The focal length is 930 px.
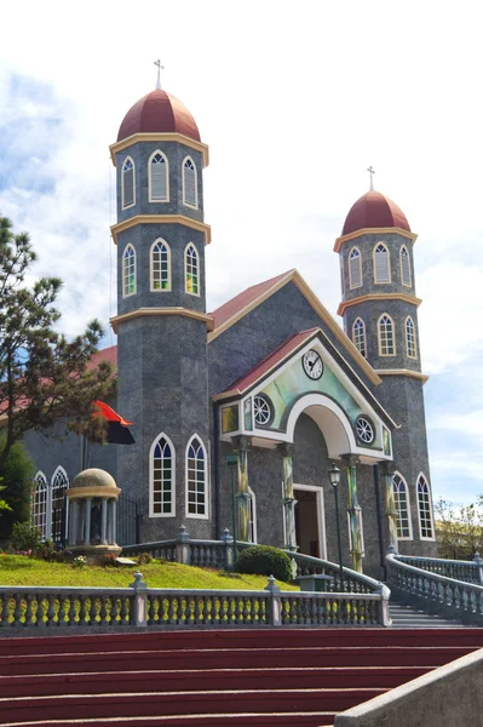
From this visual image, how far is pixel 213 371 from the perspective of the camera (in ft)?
103

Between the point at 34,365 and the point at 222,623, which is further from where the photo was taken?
the point at 34,365

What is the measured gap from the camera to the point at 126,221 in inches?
1248

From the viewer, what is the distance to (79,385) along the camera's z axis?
998 inches

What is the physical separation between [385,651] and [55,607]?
577cm

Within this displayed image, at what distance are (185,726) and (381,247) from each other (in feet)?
93.4

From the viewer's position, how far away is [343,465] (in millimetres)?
33969

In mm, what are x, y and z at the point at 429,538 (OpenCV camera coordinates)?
(7216, 6727, 35875)

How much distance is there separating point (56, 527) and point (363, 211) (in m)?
18.1

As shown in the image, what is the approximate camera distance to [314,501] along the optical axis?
34.4m

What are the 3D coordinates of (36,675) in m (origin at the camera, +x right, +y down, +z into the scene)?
(-3.02, 4.60, 13.76)

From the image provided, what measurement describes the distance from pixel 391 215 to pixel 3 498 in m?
19.9

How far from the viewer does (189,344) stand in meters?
30.2

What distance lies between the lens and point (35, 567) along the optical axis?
20750 mm

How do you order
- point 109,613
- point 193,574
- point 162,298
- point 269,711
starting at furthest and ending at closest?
point 162,298 > point 193,574 > point 109,613 > point 269,711

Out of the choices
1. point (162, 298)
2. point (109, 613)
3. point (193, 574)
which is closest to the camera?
point (109, 613)

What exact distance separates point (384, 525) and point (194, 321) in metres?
10.9

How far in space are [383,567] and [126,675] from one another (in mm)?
21972

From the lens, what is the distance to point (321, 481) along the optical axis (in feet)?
110

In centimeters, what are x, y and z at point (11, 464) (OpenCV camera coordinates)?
(-720, 316, 2920)

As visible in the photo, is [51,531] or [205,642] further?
[51,531]

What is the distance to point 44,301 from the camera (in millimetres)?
25172

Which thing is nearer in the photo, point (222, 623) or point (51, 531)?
point (222, 623)
